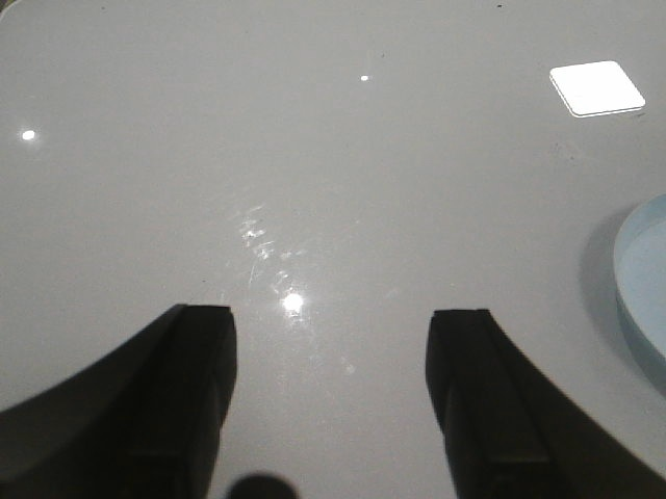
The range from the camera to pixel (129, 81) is 57.2 cm.
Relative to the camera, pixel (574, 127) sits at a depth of 48.0 cm.
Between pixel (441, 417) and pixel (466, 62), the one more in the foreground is pixel (441, 417).
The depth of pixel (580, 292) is 37.5 cm.
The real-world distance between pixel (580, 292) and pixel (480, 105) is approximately 21.8 cm.
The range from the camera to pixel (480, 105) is 50.9 cm.
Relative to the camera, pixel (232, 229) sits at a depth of 43.3 cm.
